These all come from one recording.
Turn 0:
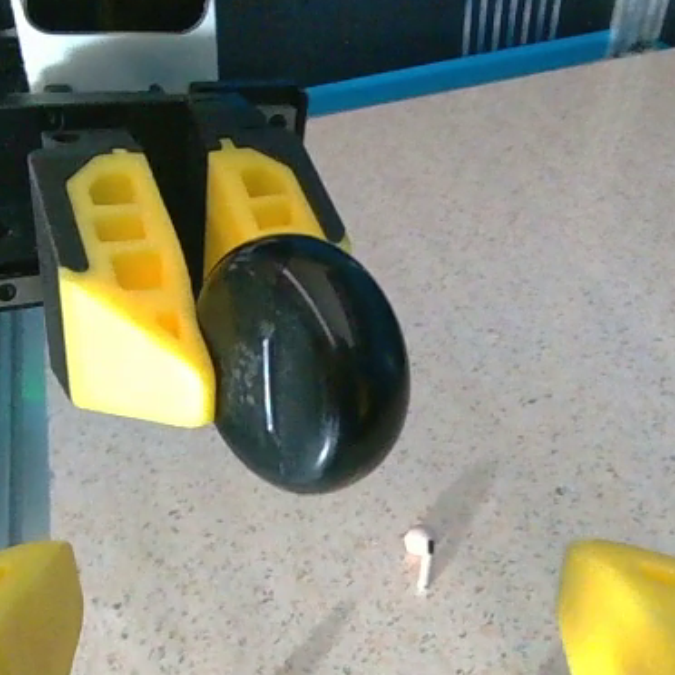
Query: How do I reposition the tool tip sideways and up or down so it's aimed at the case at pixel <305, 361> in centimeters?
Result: left by 0.2 cm, then up by 1.2 cm
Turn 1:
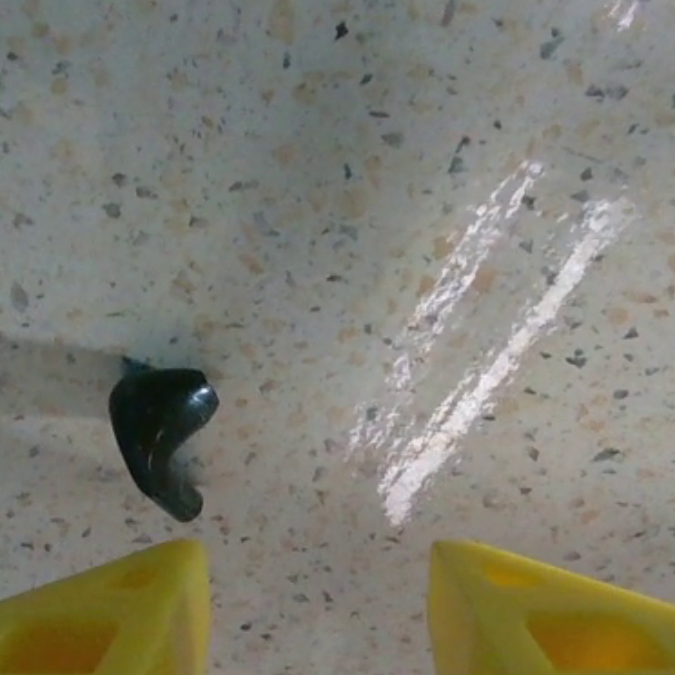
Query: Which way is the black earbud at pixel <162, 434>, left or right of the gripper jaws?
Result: left
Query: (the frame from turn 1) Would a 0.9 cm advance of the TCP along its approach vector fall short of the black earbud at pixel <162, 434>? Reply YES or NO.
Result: YES
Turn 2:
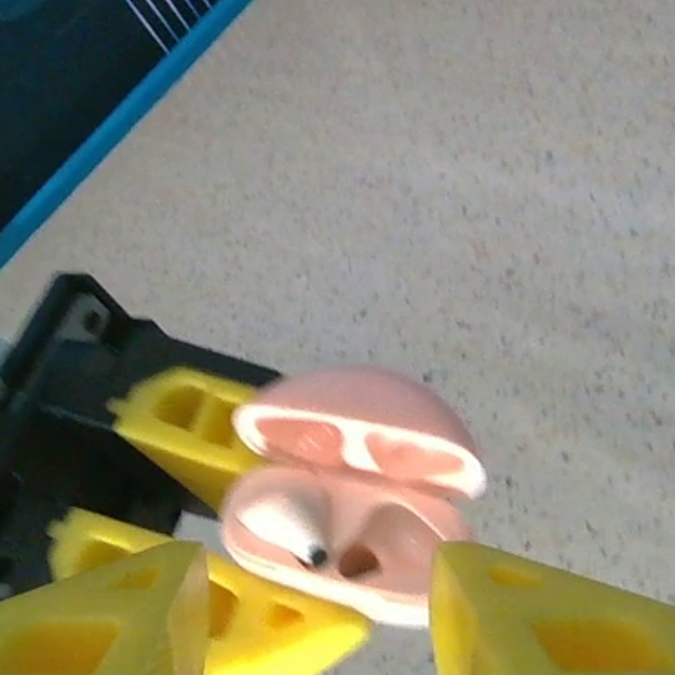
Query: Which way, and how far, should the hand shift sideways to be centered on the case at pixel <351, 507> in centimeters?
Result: right by 0.7 cm
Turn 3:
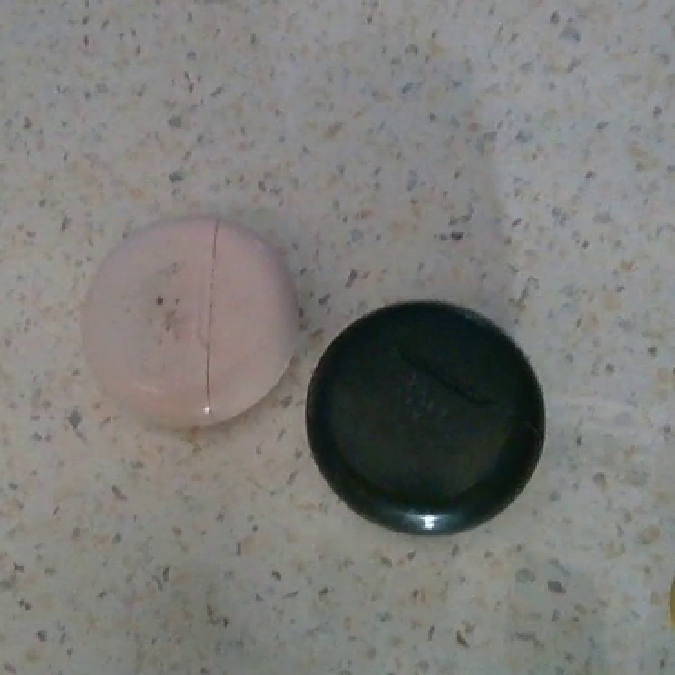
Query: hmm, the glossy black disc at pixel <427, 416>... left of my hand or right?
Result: right
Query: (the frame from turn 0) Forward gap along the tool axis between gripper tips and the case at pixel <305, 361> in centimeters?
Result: 3.5 cm
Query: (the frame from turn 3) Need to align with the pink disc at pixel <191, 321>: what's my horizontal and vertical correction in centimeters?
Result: left by 2.7 cm, then up by 0.2 cm
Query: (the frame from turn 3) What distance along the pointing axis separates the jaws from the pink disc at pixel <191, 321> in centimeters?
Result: 6.9 cm
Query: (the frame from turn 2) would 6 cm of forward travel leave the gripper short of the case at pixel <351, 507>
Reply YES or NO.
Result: NO
